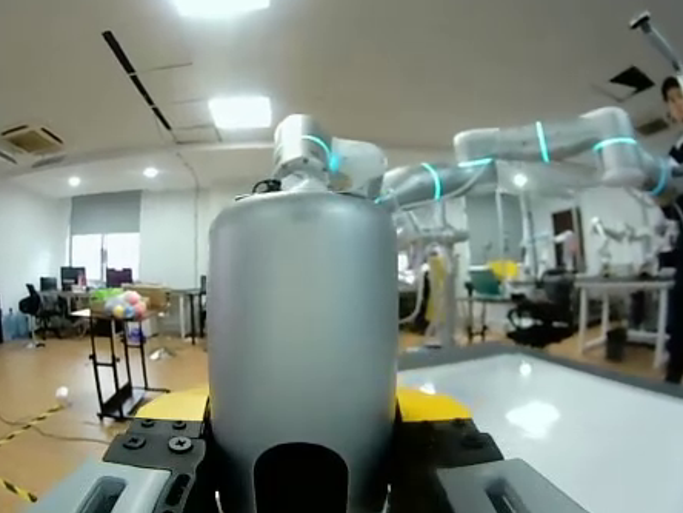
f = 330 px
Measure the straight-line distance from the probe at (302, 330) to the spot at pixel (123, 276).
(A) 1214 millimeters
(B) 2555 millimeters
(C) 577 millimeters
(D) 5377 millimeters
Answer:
(D)
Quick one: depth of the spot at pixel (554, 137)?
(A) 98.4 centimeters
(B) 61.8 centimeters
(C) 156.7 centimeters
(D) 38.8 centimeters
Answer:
(B)
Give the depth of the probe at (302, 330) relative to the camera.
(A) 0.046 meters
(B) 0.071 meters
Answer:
(B)
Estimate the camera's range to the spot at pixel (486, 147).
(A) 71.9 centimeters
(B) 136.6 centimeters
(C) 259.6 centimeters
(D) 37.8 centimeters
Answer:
(A)
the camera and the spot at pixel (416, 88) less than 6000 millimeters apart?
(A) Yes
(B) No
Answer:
(A)
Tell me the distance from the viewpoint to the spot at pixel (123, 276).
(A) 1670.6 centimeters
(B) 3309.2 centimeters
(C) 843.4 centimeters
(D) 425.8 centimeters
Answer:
(D)
